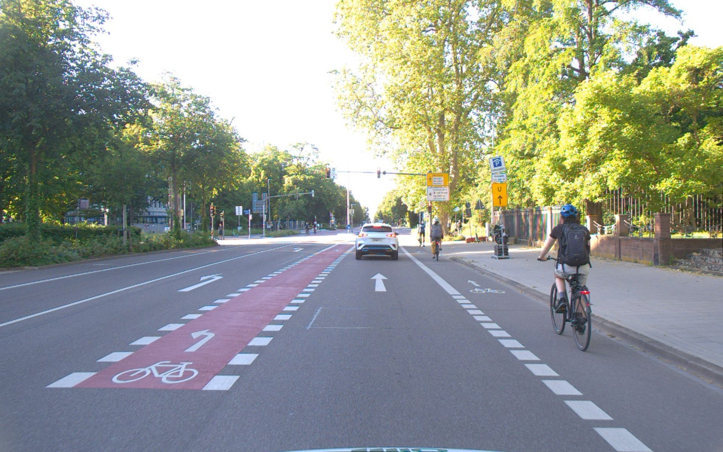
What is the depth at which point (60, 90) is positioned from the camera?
70.9ft

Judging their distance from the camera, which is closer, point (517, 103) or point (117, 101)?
point (117, 101)

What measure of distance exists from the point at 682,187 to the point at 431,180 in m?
29.6

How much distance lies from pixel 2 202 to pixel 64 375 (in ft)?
110

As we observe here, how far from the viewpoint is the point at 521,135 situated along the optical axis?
3081 centimetres

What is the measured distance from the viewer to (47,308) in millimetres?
10995

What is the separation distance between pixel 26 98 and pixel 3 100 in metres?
2.25

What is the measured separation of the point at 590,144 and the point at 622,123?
1219mm

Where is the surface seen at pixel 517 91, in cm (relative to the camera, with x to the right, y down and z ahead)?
(921, -764, 3720)

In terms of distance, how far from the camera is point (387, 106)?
48133 millimetres

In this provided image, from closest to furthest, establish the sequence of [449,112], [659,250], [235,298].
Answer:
[235,298] < [659,250] < [449,112]

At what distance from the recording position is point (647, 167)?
964 inches

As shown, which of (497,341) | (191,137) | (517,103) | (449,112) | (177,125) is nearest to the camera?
(497,341)

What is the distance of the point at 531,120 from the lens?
1224 inches

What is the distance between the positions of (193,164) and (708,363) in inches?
1501

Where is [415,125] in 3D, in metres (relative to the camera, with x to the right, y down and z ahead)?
(4.04, -7.79, 51.67)

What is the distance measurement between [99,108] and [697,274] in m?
21.8

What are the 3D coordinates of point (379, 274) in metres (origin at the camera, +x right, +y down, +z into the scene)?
(0.35, 1.43, 17.67)

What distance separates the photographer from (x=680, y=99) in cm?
2171

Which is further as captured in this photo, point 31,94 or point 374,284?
point 31,94

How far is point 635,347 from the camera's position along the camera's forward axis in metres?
7.68

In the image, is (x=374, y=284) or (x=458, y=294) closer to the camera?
(x=458, y=294)

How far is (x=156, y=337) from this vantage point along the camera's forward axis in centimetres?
799
